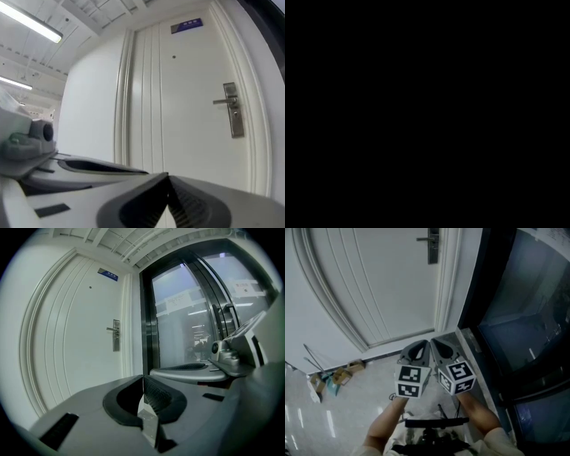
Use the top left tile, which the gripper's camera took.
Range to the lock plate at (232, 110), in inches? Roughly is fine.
That's 19in.
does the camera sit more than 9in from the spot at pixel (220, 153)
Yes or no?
yes
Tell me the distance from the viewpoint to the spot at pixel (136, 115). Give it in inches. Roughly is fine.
Roughly 33in from the viewpoint.
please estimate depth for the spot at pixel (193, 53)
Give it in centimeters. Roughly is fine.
I'd estimate 70cm.
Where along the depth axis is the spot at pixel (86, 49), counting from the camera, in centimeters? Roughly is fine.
It's roughly 162cm from the lens.
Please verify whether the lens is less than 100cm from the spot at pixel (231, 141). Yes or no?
yes
